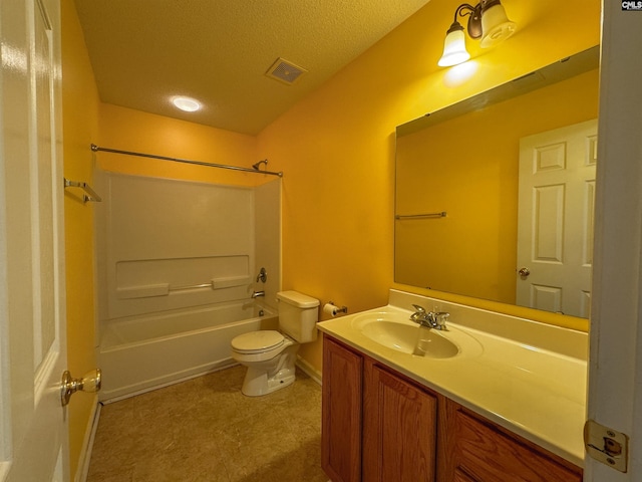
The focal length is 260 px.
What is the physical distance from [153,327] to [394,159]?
2.79 m

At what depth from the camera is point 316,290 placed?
85.4 inches

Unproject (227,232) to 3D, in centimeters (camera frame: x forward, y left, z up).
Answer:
(309, 113, 10)

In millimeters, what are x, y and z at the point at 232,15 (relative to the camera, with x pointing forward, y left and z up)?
(1447, 502, 1273)

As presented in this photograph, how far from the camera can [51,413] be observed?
1.68ft

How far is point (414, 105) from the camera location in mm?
1449

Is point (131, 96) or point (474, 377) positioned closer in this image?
point (474, 377)

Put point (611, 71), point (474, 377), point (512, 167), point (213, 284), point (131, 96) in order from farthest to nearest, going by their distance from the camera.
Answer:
point (213, 284) → point (131, 96) → point (512, 167) → point (474, 377) → point (611, 71)

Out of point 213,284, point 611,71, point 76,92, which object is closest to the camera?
point 611,71

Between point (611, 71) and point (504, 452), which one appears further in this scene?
point (504, 452)

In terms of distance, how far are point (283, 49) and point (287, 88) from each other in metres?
0.46

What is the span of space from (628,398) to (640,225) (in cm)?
23

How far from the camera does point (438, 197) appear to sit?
1.37 meters

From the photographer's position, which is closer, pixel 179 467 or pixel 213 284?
pixel 179 467

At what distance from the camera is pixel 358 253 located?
1.79 metres

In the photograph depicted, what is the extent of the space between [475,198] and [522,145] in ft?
0.88

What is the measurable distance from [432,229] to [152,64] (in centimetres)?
225

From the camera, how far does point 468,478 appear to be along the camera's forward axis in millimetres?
726

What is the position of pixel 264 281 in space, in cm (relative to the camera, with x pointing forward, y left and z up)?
(299, 66, -47)

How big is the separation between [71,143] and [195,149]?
1.75 metres

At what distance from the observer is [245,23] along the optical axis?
1.50 meters

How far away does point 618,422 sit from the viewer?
348 millimetres

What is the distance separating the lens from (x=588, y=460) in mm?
377
